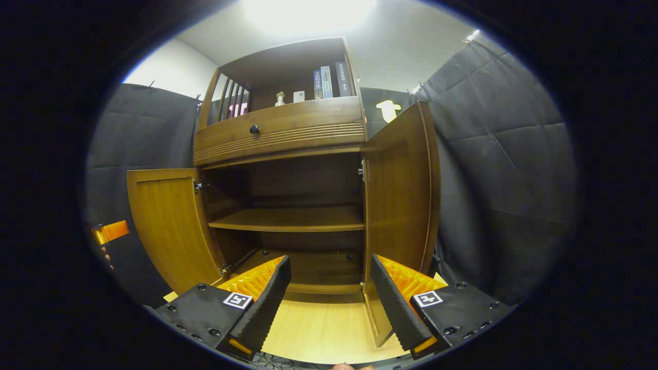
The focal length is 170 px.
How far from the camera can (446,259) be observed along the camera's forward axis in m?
0.764

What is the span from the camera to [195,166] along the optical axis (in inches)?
16.52

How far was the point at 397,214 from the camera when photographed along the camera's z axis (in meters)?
0.189

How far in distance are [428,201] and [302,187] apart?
700 mm

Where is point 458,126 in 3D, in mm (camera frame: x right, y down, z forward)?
(692, -382, 624)

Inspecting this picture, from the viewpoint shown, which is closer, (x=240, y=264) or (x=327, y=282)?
(x=327, y=282)

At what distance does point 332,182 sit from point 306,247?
423 millimetres

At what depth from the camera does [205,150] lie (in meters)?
0.408

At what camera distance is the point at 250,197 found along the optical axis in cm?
79.1

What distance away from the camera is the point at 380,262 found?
12.2 centimetres

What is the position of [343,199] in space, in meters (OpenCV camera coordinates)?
(0.061, 0.055, 0.766)

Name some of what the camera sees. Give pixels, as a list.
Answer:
- light wooden floor (329, 329)

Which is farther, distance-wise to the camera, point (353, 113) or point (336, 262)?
point (336, 262)

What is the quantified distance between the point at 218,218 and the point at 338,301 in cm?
59.4

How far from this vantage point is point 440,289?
61 mm

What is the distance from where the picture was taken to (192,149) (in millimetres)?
687

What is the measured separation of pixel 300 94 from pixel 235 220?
0.623m

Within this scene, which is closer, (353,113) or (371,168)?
(371,168)
